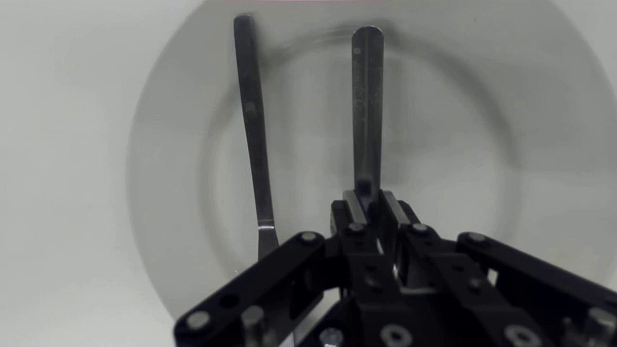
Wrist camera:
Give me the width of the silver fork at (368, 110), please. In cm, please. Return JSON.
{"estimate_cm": 1.5}
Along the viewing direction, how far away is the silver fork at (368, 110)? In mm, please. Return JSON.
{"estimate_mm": 164}
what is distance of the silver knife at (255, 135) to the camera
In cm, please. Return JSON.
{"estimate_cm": 17.8}
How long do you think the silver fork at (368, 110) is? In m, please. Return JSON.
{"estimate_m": 0.090}
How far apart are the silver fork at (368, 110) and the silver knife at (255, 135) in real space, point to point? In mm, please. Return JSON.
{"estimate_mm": 61}
